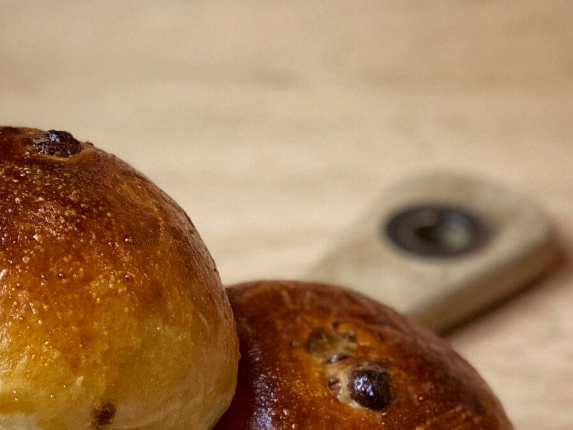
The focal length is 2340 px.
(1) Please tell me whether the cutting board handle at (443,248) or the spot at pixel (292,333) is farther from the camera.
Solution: cutting board handle at (443,248)
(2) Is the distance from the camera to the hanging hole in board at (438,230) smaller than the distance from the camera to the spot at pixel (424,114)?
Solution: Yep
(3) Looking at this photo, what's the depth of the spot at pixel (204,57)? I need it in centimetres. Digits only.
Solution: 74.2
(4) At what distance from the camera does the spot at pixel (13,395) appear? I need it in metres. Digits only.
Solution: 0.416
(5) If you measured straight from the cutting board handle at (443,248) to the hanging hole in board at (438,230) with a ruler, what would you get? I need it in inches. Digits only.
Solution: 0.5
